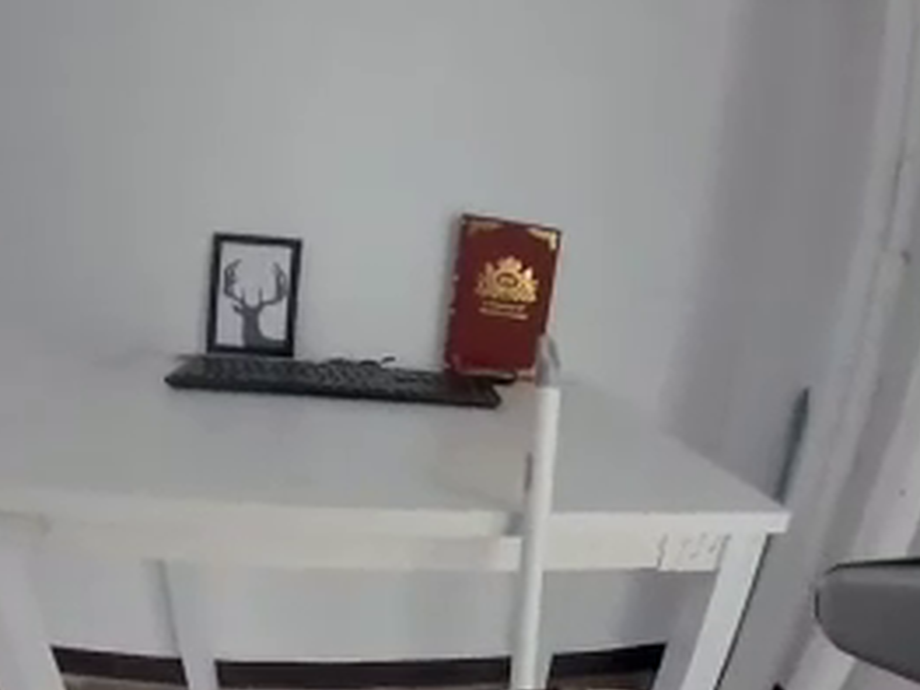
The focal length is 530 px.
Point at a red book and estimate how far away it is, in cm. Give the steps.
Position in the image: (501, 267)
Edge pixels: (453, 292), (550, 304)
Apparent size = sqrt((550 - 453)**2 + (304 - 292)**2) = 98 px
True size ~ 17.2 cm
Depth = focal length * true size / apparent size = 530 * 17.2 / 98 = 93.0 cm
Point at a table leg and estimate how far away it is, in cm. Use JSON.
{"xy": [694, 660], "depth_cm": 55.5}
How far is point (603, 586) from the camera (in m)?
1.18
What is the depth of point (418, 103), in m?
0.80
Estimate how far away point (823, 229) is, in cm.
108.5
